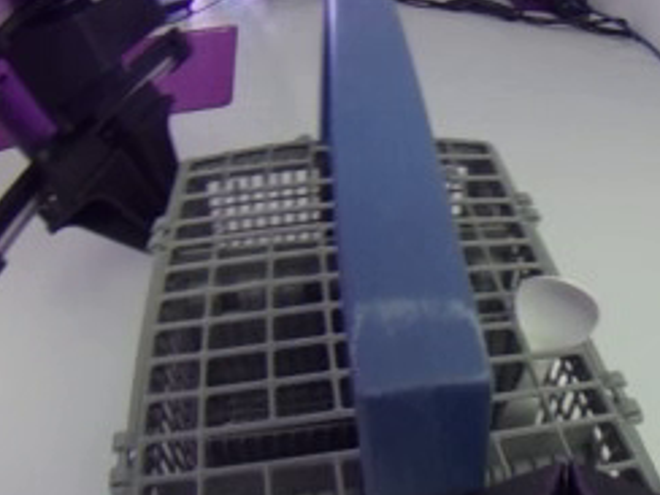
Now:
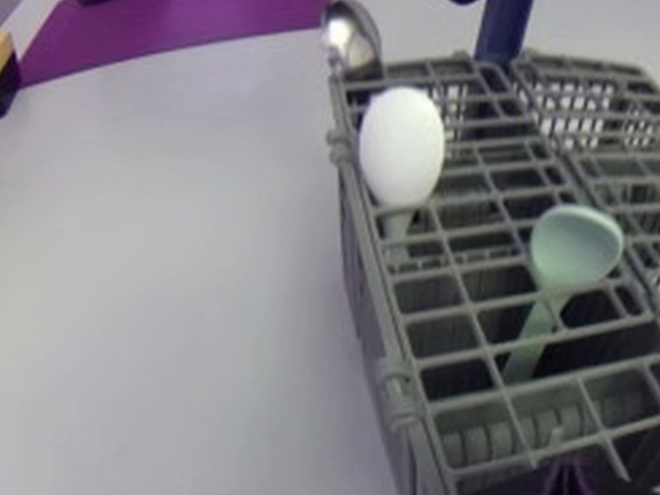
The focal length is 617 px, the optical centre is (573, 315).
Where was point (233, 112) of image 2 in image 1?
hidden
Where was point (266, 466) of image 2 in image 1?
out of view
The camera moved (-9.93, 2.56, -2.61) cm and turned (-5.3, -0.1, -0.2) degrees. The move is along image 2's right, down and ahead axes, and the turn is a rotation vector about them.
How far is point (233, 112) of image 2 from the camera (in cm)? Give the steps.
Match in image 1: hidden, so can't triangulate
Depth ≈ 38.6 cm
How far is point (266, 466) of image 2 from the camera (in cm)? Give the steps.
Match in image 1: out of view, so can't triangulate
Depth ≈ 23.4 cm
